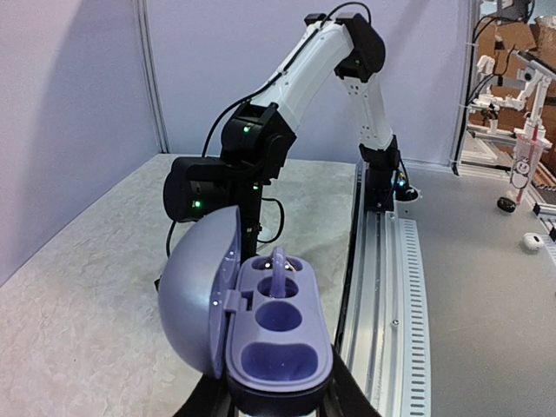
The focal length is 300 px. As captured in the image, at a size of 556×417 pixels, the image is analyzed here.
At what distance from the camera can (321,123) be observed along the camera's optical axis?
0.880 metres

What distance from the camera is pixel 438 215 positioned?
60.4 centimetres

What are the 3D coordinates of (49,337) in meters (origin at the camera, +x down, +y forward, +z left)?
(0.228, 0.370, 0.386)

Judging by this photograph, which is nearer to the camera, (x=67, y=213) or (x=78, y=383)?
(x=78, y=383)

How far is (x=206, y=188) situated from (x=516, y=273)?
571 millimetres

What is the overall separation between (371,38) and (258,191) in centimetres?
29.3

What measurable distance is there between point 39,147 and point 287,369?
79.6 centimetres

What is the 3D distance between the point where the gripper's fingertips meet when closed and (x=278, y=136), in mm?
276

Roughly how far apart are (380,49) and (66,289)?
2.359ft

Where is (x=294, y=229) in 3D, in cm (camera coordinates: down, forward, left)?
(5.1, 60.0, -4.0)

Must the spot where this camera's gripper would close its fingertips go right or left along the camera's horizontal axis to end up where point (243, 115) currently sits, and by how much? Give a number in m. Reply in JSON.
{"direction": "left", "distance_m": 0.039}

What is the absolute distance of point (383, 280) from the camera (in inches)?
18.27

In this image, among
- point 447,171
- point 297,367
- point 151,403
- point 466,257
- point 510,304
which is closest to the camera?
point 297,367

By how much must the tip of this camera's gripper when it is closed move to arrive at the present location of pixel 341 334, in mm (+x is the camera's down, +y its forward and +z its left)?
(132, 295, -94)

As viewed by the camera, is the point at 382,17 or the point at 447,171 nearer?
the point at 382,17

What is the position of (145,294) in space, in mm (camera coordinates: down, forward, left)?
(157, 464, 225)

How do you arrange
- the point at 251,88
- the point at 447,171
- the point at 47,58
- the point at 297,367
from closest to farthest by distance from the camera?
the point at 297,367
the point at 47,58
the point at 447,171
the point at 251,88

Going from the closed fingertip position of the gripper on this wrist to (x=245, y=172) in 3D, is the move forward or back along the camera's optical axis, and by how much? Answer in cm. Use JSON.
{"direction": "forward", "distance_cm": 24.0}

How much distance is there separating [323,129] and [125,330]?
0.759 meters

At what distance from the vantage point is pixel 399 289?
44.1 centimetres

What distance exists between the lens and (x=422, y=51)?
674 mm

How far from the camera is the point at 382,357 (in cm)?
34.5

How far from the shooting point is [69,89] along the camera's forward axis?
24.58 inches

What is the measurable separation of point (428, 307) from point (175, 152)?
997mm

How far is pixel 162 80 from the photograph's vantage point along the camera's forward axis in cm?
94.5

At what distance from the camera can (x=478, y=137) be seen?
103.5cm

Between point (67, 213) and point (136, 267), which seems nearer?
point (136, 267)
